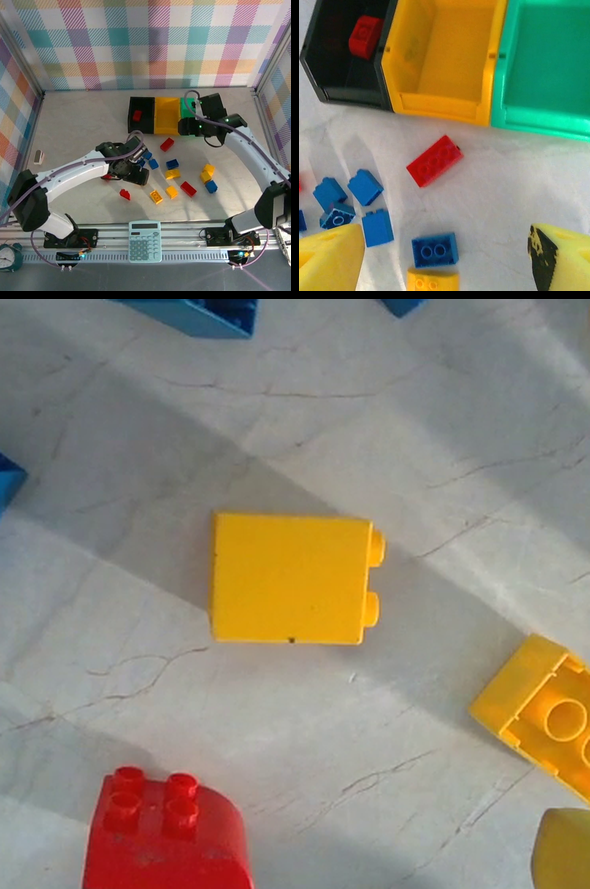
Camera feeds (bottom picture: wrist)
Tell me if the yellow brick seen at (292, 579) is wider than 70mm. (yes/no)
no
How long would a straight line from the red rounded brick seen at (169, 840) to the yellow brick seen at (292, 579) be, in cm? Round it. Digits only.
8
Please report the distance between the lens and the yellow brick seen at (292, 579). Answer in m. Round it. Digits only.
0.15
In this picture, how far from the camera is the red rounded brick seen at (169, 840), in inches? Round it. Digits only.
7
